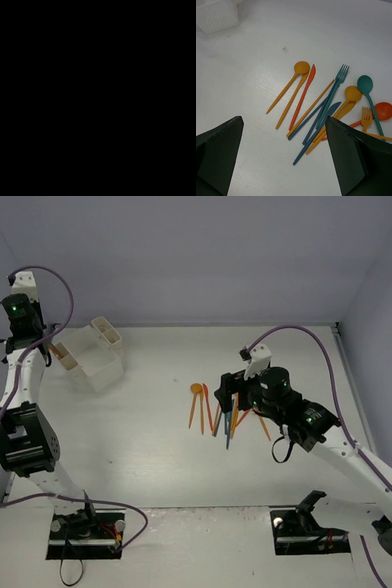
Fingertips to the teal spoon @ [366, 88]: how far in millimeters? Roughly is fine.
about 312 millimeters

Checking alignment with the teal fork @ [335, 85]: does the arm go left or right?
right

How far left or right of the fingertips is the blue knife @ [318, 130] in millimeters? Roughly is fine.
82 millimeters to the right

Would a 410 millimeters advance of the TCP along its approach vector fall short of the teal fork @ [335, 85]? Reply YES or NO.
NO

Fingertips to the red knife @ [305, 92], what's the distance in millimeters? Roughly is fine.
about 272 millimeters

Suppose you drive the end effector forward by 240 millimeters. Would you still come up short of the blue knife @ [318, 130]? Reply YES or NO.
NO

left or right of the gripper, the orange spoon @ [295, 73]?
right

